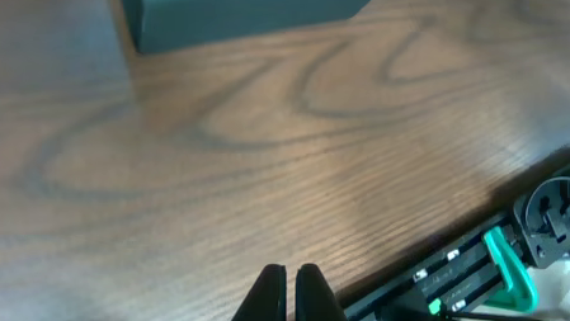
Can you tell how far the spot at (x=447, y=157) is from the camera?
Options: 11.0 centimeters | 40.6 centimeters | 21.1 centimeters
40.6 centimeters
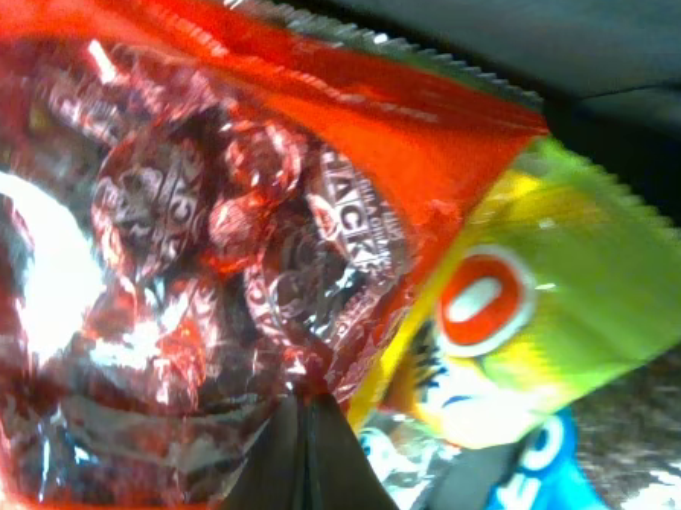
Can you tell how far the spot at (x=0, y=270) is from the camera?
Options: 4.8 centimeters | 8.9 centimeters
8.9 centimeters
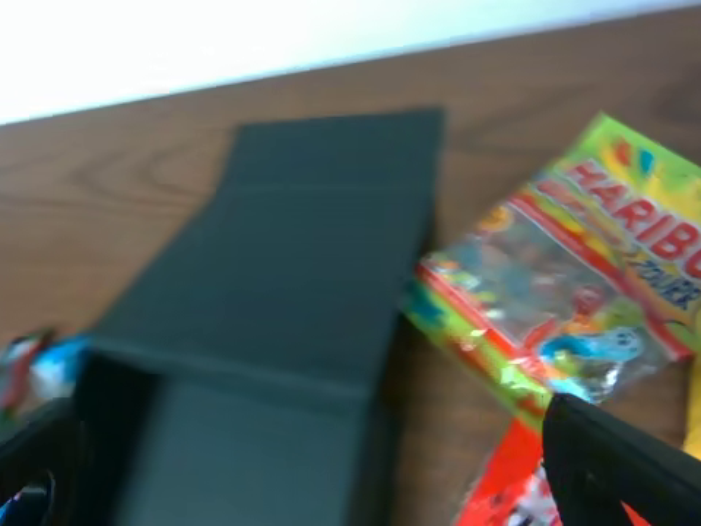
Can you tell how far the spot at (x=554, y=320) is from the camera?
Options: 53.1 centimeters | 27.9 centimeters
27.9 centimeters
